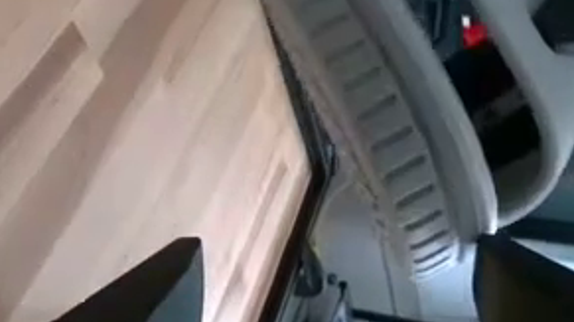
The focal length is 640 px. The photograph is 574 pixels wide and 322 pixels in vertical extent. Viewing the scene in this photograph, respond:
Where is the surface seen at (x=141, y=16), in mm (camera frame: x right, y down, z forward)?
(-99, -98, 434)

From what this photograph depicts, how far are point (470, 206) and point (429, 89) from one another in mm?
30

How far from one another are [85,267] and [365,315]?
3.83 m

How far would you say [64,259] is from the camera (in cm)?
38.5

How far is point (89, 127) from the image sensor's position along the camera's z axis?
397 millimetres

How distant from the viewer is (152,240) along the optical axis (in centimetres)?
47.6

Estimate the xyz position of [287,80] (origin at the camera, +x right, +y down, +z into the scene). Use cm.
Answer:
(0.0, -8.7, 68.9)

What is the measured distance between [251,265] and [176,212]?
0.17m

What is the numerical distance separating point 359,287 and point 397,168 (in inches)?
164.72

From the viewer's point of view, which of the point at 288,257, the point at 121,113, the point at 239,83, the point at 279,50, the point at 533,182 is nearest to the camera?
the point at 533,182

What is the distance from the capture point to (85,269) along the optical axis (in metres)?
0.41

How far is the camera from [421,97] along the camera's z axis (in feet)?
0.49

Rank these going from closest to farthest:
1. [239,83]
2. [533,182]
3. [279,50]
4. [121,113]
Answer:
[533,182] → [121,113] → [239,83] → [279,50]

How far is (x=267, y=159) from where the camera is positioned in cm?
66.0

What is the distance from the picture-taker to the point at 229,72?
56.2 centimetres

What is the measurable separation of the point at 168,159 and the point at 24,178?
147 millimetres

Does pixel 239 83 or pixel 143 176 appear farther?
pixel 239 83

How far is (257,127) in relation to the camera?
2.072ft

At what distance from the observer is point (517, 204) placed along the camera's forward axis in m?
0.19

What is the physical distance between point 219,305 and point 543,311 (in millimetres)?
529

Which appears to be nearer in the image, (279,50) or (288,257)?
(279,50)

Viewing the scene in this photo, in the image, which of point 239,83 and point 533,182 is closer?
point 533,182

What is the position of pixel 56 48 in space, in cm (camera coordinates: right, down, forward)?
(-13.1, -6.4, 36.3)
